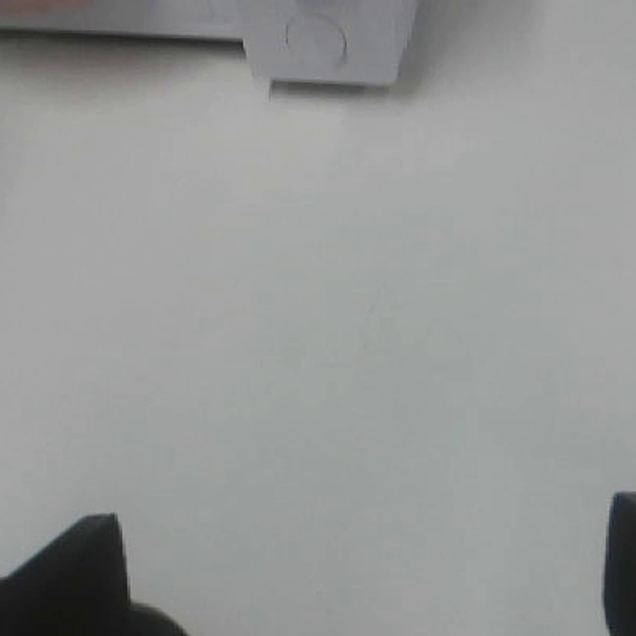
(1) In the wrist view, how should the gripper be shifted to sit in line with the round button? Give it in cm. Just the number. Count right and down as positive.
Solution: (-1.2, -7.6)
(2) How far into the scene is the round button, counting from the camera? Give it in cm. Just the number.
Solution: 46.5
